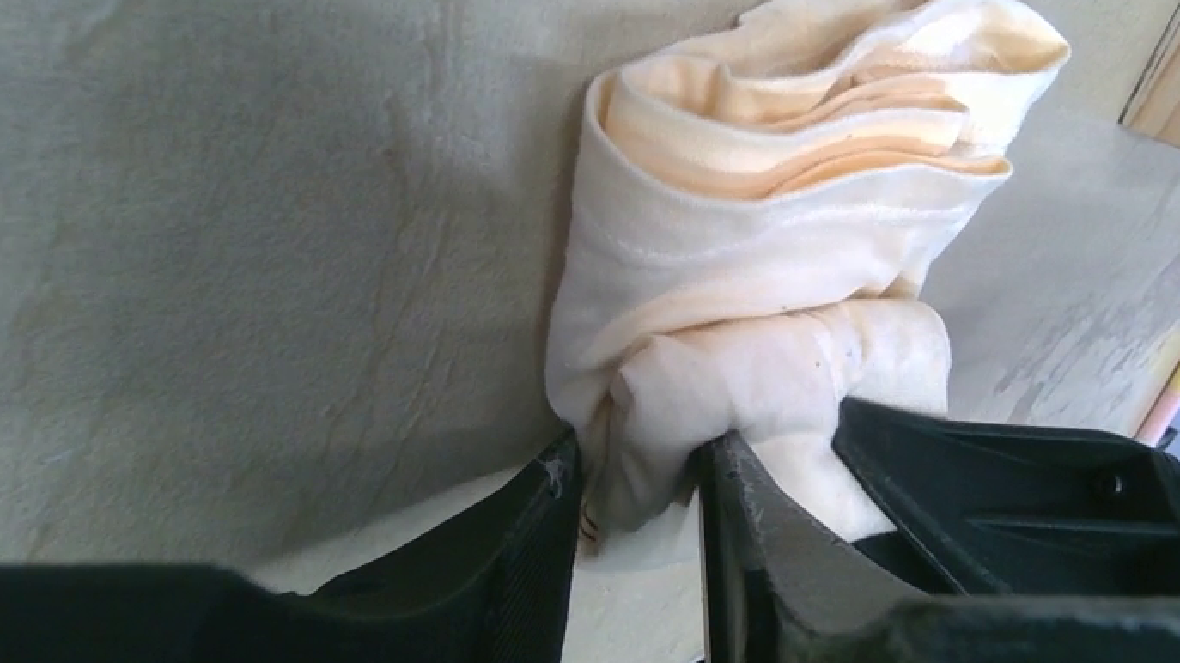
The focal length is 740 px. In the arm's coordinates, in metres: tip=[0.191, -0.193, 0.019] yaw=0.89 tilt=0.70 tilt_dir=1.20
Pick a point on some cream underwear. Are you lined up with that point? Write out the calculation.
Cream underwear: at (780, 194)
Spot straight below the gripper: (655, 446)
Gap right in the image: about 0.026 m
Gap up in the image: about 0.049 m
Image right, in the arm's axes = (cos(yaw), sin(yaw)) = (cos(0.89), sin(0.89)) = (0.629, 0.777)
Image up, in the arm's axes = (-sin(yaw), cos(yaw)) = (-0.777, 0.629)
Move = gap right * image right + gap up * image up = 0.026 * (0.629, 0.777) + 0.049 * (-0.777, 0.629) = (-0.022, 0.051) m
Target = tip + move = (0.191, -0.193) + (-0.022, 0.051) = (0.169, -0.142) m
Length of the move = sqrt((-0.022)^2 + 0.051^2) = 0.056 m
Lined up (within 0.02 m)? 0.056 >= 0.02, so no
